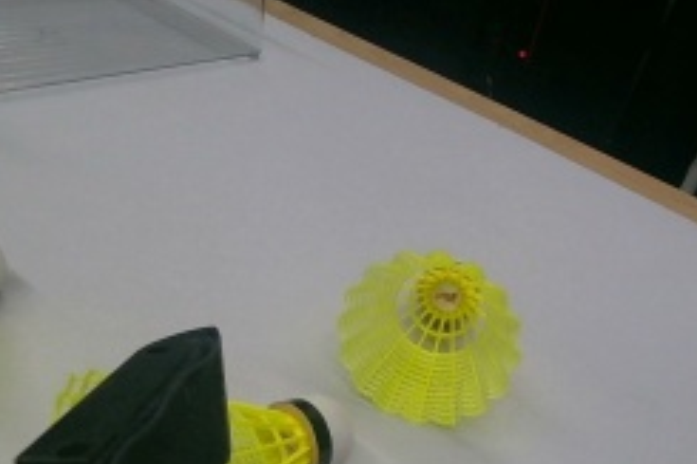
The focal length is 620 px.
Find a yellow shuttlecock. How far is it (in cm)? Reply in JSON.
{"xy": [431, 325], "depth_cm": 26.1}
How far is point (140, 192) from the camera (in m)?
0.30
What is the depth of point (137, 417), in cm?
6.9
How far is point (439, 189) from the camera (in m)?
0.37
